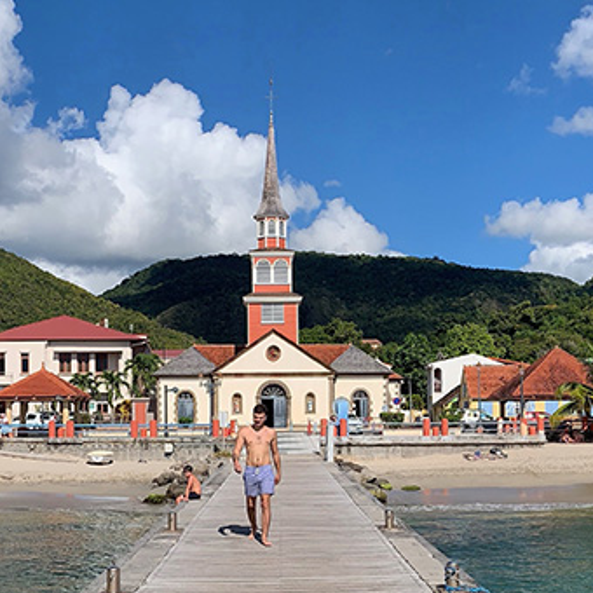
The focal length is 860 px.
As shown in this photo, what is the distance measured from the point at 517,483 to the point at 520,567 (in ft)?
55.7

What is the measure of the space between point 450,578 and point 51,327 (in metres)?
54.2

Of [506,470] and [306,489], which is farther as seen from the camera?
[506,470]

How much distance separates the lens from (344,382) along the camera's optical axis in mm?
47257

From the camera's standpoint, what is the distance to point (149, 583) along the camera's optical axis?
951cm

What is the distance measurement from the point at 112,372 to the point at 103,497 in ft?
90.6

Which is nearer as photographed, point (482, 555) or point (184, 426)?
point (482, 555)

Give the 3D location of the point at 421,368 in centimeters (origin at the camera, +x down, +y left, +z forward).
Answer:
(677, -1141, 8015)

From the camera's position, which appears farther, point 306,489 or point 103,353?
point 103,353

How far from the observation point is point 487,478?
3506cm

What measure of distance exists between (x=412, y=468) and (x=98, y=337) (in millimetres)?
28580

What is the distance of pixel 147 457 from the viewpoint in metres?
37.9

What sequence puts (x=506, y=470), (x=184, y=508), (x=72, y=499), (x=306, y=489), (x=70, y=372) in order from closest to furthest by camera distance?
(x=184, y=508)
(x=306, y=489)
(x=72, y=499)
(x=506, y=470)
(x=70, y=372)

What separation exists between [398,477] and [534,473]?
5.65 metres

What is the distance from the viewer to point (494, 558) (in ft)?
60.3

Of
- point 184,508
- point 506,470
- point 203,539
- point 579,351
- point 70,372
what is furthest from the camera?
point 579,351

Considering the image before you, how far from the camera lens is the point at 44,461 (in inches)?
1464

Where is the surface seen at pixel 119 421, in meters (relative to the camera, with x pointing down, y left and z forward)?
(7.78, 11.03, 52.67)

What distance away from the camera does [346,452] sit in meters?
38.7

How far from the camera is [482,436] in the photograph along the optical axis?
1589 inches

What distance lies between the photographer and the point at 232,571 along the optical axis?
10284 mm

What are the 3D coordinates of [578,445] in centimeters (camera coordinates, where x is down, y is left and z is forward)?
(694, -1294, 4037)

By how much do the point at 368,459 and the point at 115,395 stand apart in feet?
71.0
